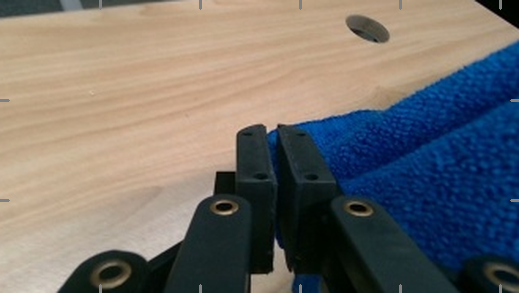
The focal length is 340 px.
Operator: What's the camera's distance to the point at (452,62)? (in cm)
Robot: Depth: 36.9 cm.
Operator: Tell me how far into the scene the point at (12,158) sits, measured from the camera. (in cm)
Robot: 17.5 cm.
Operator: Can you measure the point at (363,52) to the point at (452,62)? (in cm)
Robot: approx 10.7 cm
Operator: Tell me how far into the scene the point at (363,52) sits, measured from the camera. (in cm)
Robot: Looks like 33.4 cm.
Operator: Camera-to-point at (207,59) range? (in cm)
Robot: I'd estimate 26.7 cm.
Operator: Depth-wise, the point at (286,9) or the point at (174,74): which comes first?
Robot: The point at (174,74), by the look of it.
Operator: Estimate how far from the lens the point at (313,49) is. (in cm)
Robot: Looks like 31.5 cm.
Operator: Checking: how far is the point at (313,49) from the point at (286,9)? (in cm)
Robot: Approximately 6.3 cm.
